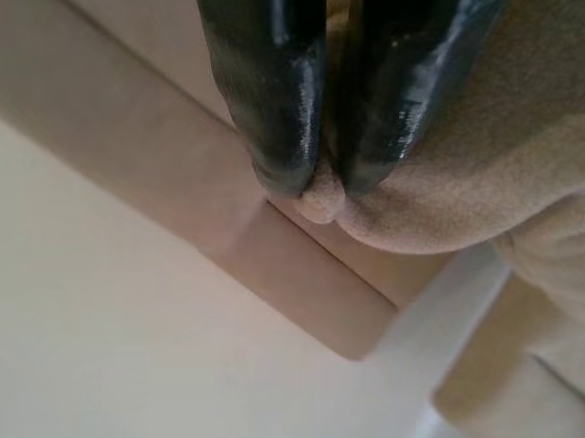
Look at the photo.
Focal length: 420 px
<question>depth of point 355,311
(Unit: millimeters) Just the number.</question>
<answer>1002</answer>
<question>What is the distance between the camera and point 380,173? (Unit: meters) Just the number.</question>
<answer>0.077</answer>
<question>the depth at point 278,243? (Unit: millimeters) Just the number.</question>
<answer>946</answer>
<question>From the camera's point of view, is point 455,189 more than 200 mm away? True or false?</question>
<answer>false</answer>
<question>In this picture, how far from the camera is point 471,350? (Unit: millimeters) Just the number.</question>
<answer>876</answer>
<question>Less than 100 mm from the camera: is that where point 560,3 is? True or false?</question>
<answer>true</answer>
